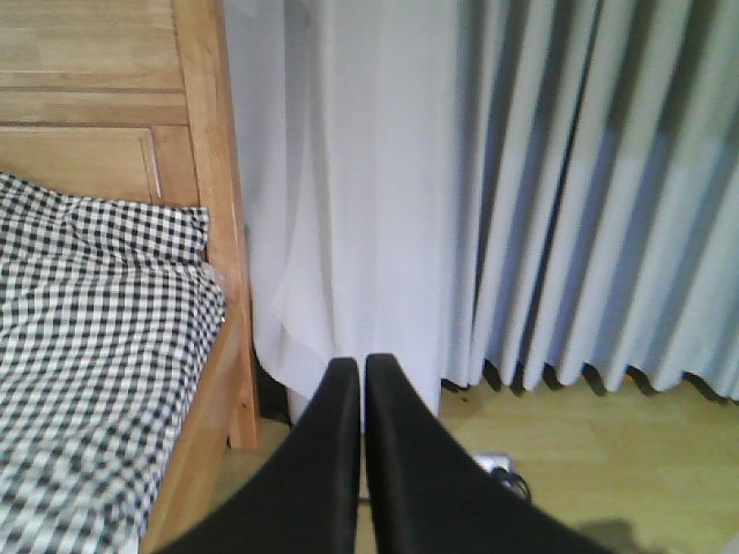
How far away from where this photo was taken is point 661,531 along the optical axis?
114.3 centimetres

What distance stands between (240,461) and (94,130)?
752mm

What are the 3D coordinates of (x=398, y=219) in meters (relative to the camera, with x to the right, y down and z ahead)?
(0.079, -0.062, 1.121)

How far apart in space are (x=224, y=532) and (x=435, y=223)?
107.4cm

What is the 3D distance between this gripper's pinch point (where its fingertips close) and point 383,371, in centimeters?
1.3

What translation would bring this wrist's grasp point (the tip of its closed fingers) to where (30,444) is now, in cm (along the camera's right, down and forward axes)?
(-37.4, 19.0, 53.6)

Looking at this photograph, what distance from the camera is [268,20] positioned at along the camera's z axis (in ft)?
3.334

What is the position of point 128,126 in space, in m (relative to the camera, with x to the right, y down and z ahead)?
(-0.383, -0.209, 0.959)

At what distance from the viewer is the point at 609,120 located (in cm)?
120.0

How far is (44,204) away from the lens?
3.153 ft

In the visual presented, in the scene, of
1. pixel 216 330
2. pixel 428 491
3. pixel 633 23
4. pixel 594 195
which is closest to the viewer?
pixel 428 491

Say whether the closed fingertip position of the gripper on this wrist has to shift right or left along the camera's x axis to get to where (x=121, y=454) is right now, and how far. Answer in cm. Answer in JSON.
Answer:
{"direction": "left", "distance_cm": 25.8}

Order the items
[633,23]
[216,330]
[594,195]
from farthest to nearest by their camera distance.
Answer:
1. [594,195]
2. [633,23]
3. [216,330]

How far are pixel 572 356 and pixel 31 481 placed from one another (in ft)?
3.918

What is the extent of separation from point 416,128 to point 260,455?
2.576 feet

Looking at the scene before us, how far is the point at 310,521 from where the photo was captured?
0.064 metres

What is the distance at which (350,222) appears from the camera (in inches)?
42.93

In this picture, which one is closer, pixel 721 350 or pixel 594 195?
pixel 594 195

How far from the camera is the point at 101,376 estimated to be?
0.774 metres

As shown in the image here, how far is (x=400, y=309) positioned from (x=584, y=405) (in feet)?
2.010

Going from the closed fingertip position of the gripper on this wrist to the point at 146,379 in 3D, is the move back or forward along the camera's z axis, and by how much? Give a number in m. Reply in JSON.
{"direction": "forward", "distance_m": 0.660}

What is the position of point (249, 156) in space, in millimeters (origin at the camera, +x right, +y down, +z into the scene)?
(-209, -184, 1106)

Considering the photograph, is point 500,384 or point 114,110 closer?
point 114,110

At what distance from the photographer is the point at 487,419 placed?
139.6cm

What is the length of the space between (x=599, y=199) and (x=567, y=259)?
0.146m

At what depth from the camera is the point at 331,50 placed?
0.964m

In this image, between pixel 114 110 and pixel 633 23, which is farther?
pixel 633 23
